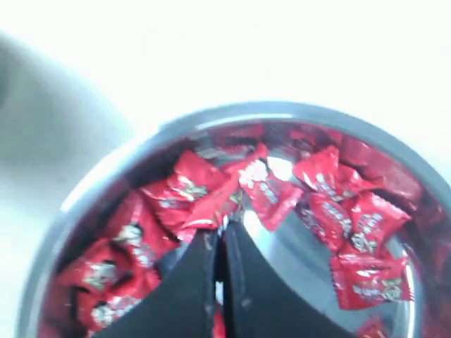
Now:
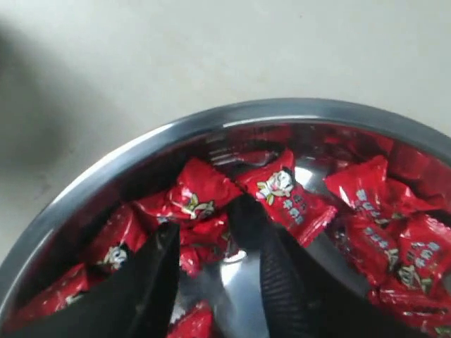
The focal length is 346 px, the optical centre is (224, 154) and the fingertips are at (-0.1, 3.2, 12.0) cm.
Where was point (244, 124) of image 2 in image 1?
[224, 123]
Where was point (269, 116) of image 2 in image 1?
[244, 116]
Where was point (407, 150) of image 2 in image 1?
[354, 141]
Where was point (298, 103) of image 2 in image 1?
[266, 105]
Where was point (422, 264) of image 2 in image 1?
[369, 231]
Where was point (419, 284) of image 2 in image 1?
[368, 247]
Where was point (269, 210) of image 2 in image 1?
[250, 193]
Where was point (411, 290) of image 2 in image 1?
[362, 253]
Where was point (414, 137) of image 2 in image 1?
[357, 131]
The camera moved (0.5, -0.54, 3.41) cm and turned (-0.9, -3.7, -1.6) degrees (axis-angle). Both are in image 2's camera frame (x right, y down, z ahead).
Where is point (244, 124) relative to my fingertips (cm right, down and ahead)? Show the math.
Match in image 1: (224, 123)
Lens distortion: small
Without the rotation = (224, 123) rotated by (0.9, 3.7, 1.6) degrees = (247, 118)
Disparity in y = 118 - 124 = -6 px, too small to triangulate
Estimated depth ~ 11.5 cm
Right of the camera = (x - centre x) * depth / focal length = (244 - 224) * 11.5 / 346 = 0.7 cm
Down from the camera = (y - centre y) * depth / focal length = (124 - 154) * 11.5 / 346 = -1.0 cm
From the fingertips = (right, down, depth) - fingertips = (0.7, -1.0, 11.5) - (-0.1, 3.2, 12.0) = (0.8, -4.2, -0.5) cm
Between the fingers? no
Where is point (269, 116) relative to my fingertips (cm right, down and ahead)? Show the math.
Match in image 1: (244, 116)
Lens distortion: small
Without the rotation = (244, 116) rotated by (0.9, 3.7, 1.6) degrees = (268, 111)
Disparity in y = 111 - 116 = -5 px, too small to triangulate
Estimated depth ~ 11.5 cm
Right of the camera = (x - centre x) * depth / focal length = (269 - 224) * 11.5 / 346 = 1.5 cm
Down from the camera = (y - centre y) * depth / focal length = (116 - 154) * 11.5 / 346 = -1.3 cm
From the fingertips = (right, down, depth) - fingertips = (1.5, -1.3, 11.5) - (-0.1, 3.2, 12.0) = (1.6, -4.5, -0.5) cm
Between the fingers? no
